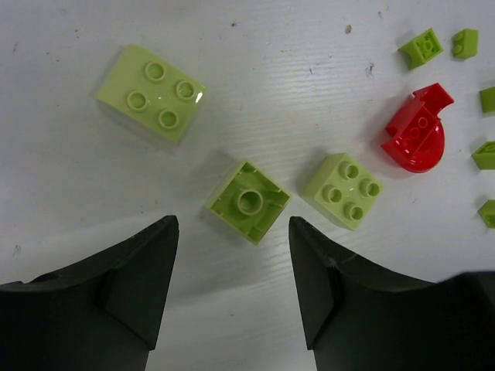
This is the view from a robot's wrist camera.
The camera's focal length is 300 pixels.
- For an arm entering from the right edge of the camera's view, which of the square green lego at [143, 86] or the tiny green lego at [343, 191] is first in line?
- The tiny green lego.
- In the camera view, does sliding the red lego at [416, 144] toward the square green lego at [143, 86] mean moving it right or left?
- Left.
